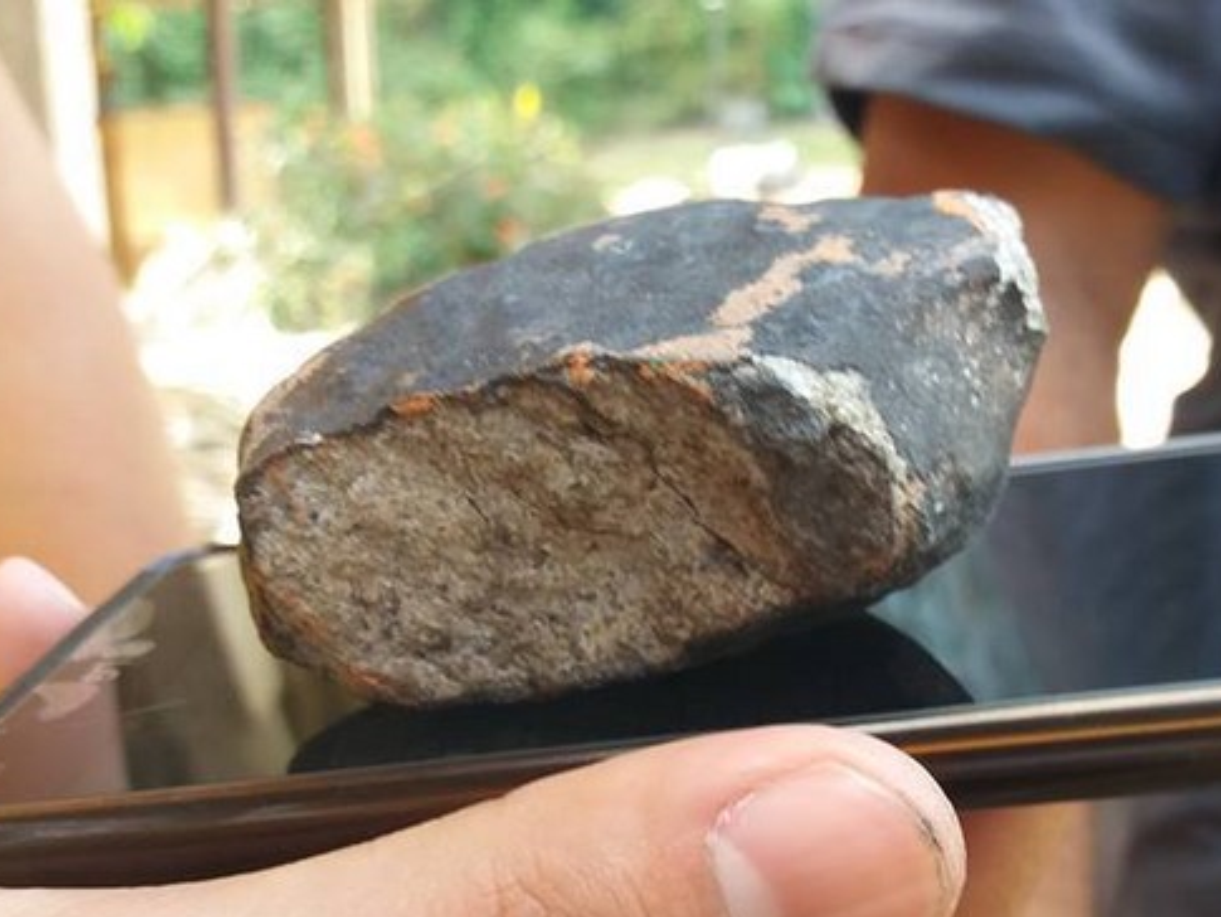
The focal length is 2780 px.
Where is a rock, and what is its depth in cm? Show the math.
Position in the image: (638, 444)
Endpoints: (245, 573), (1038, 316)
Size in pixels = sqrt((1038 - 245)^2 + (573 - 316)^2) = 834 px
Actual size: about 6.2 cm
Depth = focal length * actual size / size in pixels = 2780 * 6.2 / 834 = 20.7 cm
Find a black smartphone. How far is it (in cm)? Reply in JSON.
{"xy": [937, 673], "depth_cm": 21.0}
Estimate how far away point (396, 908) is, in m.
0.186
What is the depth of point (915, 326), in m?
0.207
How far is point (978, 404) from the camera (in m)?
0.213
